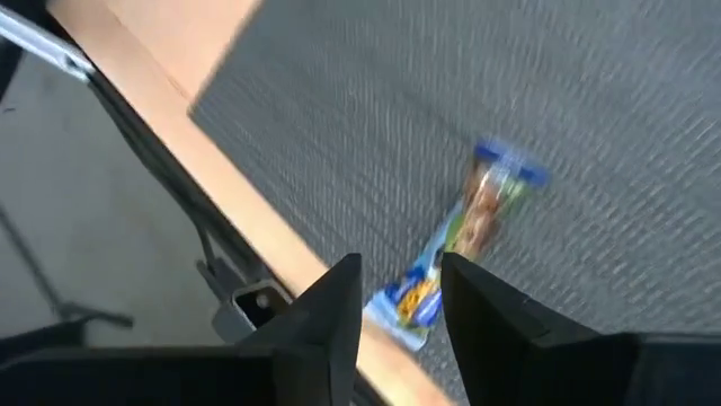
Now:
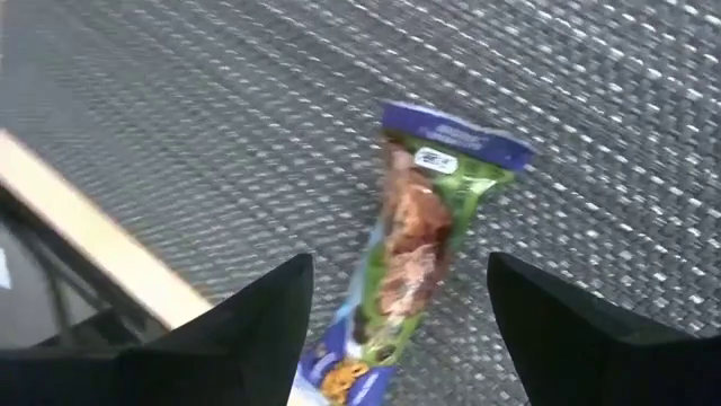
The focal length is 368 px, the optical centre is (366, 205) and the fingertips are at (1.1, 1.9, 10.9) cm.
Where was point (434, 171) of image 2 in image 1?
[497, 179]
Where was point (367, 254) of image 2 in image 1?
[453, 215]
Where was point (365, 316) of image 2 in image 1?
[444, 251]
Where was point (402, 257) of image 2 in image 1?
[473, 219]
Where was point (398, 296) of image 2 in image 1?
[466, 241]
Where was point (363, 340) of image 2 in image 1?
[438, 266]
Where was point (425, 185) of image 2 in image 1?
[491, 185]
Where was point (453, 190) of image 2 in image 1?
[505, 189]
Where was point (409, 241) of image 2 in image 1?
[478, 212]
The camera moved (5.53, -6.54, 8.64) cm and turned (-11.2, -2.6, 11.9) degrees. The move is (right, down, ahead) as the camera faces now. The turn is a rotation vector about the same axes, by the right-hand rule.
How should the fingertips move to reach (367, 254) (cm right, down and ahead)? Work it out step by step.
In image 1: (453, 215)
Lens distortion: small
Without the rotation = (453, 215) rotated by (11.2, 2.6, -11.9) degrees = (465, 122)
Shift in y = 122 - 254 = -132 px
Pixels from centre = 122 - 205 = -83 px
Depth = (focal length * move down - pixels from centre * move ahead) / shift = (368 * (-6.54) - (-83) * 8.64) / (-132) = (-2406.72 - (-717.12)) / (-132) = -1689.6 / (-132) = 12.8 cm
Right of the camera = (x - centre x) * depth / focal length = (367 - 366) * 12.8 / 368 = 0.0 cm
Down from the camera = (y - centre y) * depth / focal length = (254 - 205) * 12.8 / 368 = 1.7 cm
From the fingertips = (right, down, depth) - fingertips = (0.0, 1.7, 12.8) - (1.1, 1.9, 10.9) = (-1.1, -0.2, 1.9) cm
Between the fingers? no
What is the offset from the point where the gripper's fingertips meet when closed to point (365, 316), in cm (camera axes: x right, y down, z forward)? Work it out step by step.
In image 1: (444, 251)
Lens distortion: small
Without the rotation = (444, 251) rotated by (11.2, 2.6, -11.9) degrees = (462, 160)
Shift in y = 160 - 316 = -156 px
Pixels from centre = 160 - 205 = -45 px
Depth = (focal length * move down - pixels from centre * move ahead) / shift = (368 * (-6.54) - (-45) * 8.64) / (-156) = (-2406.72 - (-388.8)) / (-156) = -2017.92 / (-156) = 12.9 cm
Right of the camera = (x - centre x) * depth / focal length = (365 - 366) * 12.9 / 368 = 0.0 cm
Down from the camera = (y - centre y) * depth / focal length = (316 - 205) * 12.9 / 368 = 3.9 cm
From the fingertips = (right, down, depth) - fingertips = (0.0, 3.9, 12.9) - (1.1, 1.9, 10.9) = (-1.1, 2.0, 2.0) cm
Between the fingers? no
